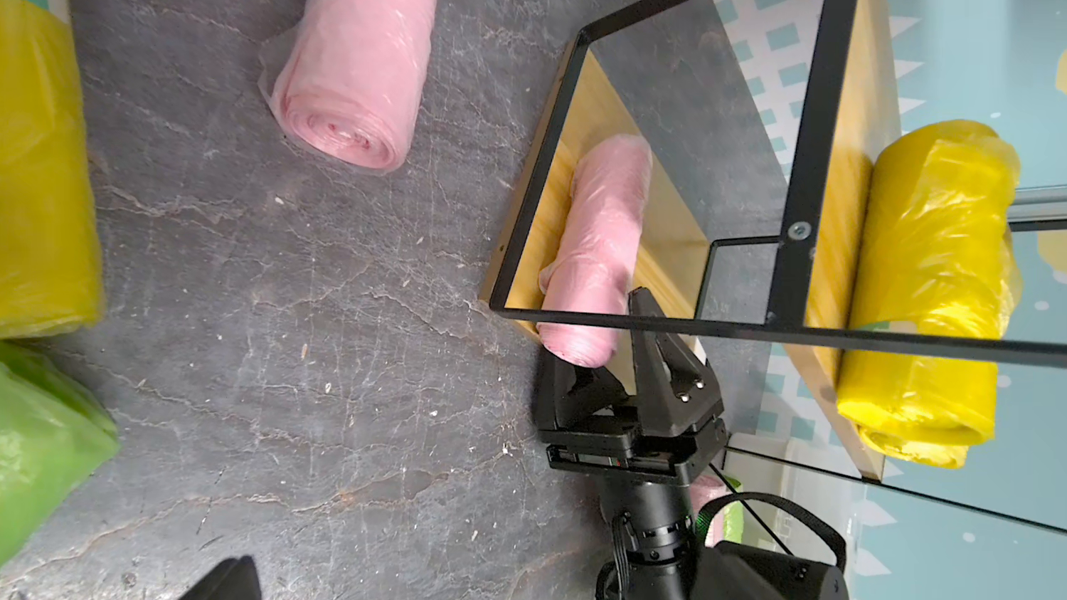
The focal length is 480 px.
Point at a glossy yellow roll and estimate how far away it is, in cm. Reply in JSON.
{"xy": [940, 283], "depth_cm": 20.0}
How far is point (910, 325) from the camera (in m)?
0.20
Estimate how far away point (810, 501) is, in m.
0.54
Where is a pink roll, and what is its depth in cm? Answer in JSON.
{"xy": [343, 96], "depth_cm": 19.0}
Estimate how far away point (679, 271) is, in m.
0.48
